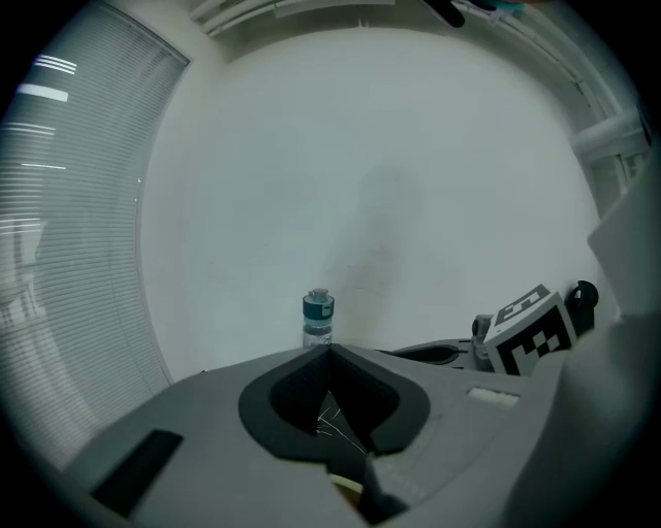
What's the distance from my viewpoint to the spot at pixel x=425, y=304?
about 54.8 cm
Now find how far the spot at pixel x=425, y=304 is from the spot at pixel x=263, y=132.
about 103.3 cm
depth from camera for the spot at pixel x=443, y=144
about 44.8 cm
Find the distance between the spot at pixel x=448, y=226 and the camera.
about 49.5 cm
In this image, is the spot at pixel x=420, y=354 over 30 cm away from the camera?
no
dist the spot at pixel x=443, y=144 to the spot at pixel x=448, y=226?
about 33.9 cm
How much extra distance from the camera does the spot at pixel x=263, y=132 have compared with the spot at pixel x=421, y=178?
about 7.6 cm
